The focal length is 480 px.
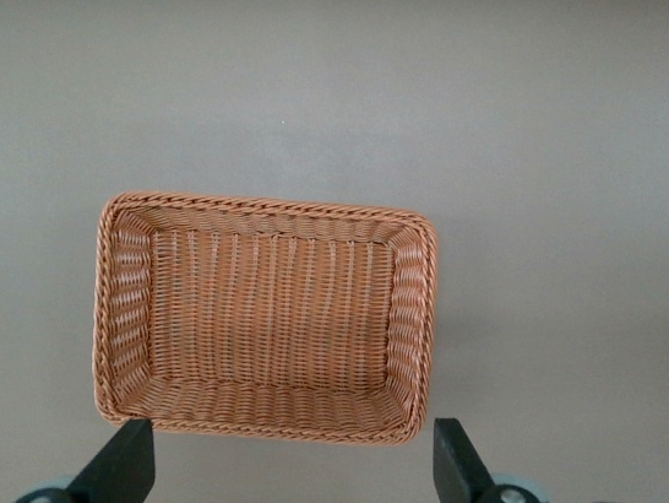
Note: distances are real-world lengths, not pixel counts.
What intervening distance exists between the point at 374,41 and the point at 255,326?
349 millimetres

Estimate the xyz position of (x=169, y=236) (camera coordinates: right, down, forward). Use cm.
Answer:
(-18.6, -1.7, 53.0)

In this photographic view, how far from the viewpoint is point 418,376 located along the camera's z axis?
0.49m

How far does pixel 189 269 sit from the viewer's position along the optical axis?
0.53 m

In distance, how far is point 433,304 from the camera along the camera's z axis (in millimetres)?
485

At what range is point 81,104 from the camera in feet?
1.73

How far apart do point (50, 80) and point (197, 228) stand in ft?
0.78

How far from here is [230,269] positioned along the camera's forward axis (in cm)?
53.5

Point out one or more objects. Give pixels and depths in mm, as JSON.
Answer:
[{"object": "brown wicker basket", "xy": [266, 205], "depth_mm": 476}]

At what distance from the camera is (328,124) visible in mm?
536

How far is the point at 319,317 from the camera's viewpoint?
0.54 m

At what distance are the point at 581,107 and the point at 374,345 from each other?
360 mm

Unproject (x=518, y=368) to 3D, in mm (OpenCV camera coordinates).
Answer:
(215, 136, 556)

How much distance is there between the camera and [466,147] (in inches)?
21.32

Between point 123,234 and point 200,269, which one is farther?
point 200,269

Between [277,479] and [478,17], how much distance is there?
22.77 inches

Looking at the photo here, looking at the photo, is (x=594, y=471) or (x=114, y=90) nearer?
(x=114, y=90)

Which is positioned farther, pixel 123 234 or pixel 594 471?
pixel 594 471
